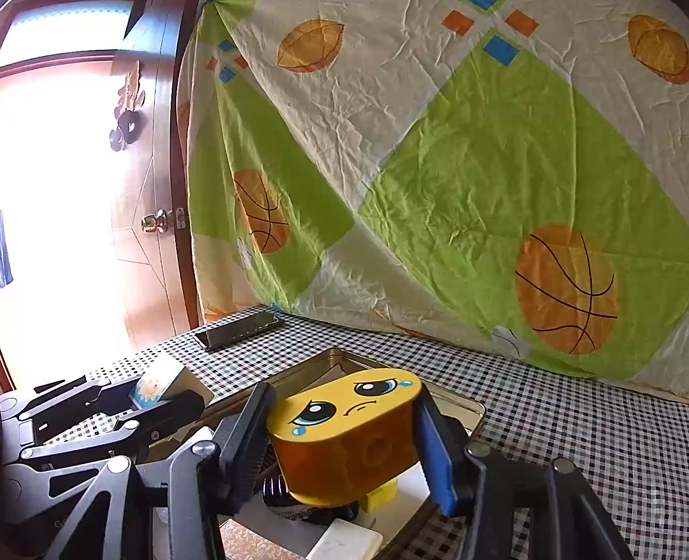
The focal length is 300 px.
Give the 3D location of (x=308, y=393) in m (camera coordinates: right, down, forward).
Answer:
(-0.014, 0.044, 0.112)

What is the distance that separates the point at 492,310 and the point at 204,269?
0.600 meters

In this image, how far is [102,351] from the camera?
1119 millimetres

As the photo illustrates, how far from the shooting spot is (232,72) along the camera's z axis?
0.508 m

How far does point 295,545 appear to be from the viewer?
0.148 metres

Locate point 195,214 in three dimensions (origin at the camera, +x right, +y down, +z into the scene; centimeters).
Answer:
(-33.5, -15.5, 62.1)

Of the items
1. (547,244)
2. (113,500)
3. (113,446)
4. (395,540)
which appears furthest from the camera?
(547,244)

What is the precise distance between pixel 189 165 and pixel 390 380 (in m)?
0.674

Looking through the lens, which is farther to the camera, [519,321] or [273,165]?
[273,165]

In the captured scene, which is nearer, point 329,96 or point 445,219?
point 445,219

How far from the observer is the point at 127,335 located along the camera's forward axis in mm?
1189

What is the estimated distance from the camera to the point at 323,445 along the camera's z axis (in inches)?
3.19

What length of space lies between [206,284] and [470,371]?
58.7 centimetres

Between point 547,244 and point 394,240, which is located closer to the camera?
point 547,244

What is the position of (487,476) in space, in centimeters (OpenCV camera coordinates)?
(3.7, 4.8, 5.8)

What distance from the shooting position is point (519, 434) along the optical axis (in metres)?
0.252

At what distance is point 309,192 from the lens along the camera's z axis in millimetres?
494

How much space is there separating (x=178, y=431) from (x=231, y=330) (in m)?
0.387

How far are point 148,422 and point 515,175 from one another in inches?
16.01

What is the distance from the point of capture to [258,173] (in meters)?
0.527

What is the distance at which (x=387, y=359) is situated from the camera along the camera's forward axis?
42.3 cm

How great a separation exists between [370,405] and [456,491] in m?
0.044

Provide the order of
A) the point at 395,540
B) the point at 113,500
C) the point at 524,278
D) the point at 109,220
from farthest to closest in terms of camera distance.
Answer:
the point at 109,220, the point at 524,278, the point at 395,540, the point at 113,500
